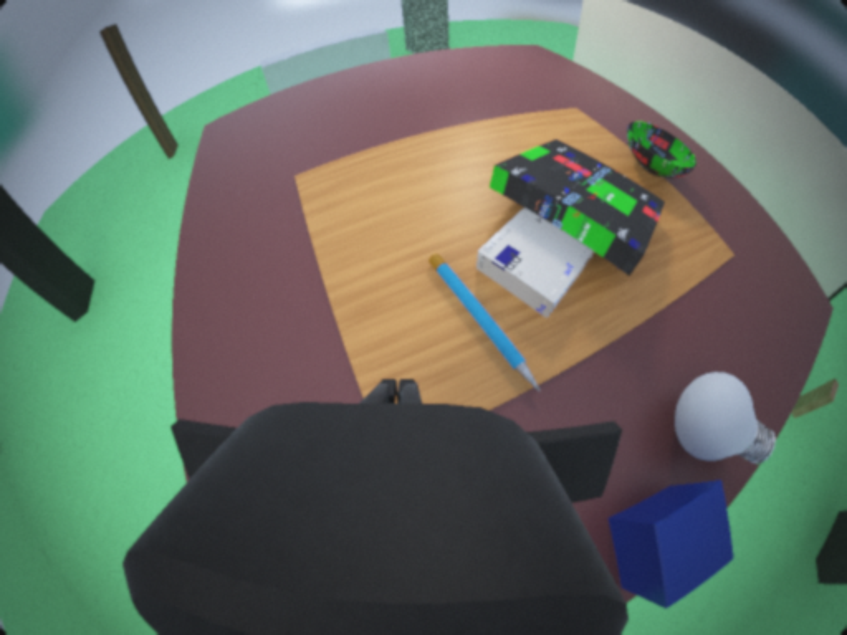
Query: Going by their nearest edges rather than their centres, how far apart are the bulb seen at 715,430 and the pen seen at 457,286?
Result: 91 mm
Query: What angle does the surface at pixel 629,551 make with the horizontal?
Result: 90°
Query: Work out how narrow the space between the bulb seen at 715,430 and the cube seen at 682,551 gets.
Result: 16 mm
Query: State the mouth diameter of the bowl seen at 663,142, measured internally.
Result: 84 mm
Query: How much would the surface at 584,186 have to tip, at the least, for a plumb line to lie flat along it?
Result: 79°
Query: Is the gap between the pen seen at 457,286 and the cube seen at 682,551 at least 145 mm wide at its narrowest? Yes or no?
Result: No
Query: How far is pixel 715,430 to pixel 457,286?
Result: 181 mm
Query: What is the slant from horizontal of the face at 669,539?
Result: 1°
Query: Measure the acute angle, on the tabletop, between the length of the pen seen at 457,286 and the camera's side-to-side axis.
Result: 58°
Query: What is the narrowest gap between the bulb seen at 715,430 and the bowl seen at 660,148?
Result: 215 mm
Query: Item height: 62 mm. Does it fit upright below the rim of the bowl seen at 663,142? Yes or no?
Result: No
